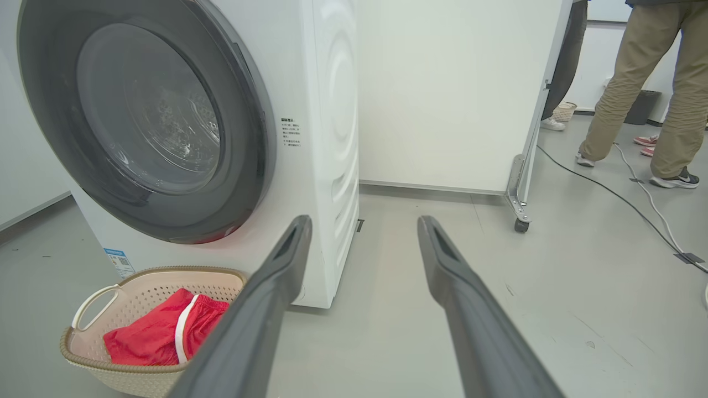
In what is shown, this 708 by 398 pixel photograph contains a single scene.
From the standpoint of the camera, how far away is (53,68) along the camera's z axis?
0.403 meters

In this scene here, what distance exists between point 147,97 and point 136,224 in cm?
24.2

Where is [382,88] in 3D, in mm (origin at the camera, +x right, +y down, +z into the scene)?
(93, -431, 883)

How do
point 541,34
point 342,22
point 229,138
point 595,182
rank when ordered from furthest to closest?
point 595,182, point 541,34, point 342,22, point 229,138

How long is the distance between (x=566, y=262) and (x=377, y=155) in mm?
678

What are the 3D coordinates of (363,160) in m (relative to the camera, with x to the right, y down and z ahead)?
(0.035, -0.229, 1.032)

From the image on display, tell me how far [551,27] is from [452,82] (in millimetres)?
266

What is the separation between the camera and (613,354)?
1.705 ft

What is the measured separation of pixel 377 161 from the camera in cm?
102.3

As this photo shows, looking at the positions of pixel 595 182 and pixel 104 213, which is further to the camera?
pixel 595 182

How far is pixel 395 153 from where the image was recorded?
3.266 ft

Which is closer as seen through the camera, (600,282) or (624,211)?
(600,282)

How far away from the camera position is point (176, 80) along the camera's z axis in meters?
0.421

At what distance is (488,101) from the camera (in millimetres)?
825

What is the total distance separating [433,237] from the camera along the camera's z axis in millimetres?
102

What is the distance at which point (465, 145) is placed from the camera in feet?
3.039

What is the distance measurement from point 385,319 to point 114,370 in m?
0.488

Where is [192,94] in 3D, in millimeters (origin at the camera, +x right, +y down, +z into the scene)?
(-257, -203, 430)

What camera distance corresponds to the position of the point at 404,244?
0.863 meters

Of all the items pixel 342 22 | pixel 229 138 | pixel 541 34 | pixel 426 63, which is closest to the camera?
pixel 229 138

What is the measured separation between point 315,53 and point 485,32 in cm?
58.6

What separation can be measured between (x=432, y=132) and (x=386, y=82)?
0.225 m
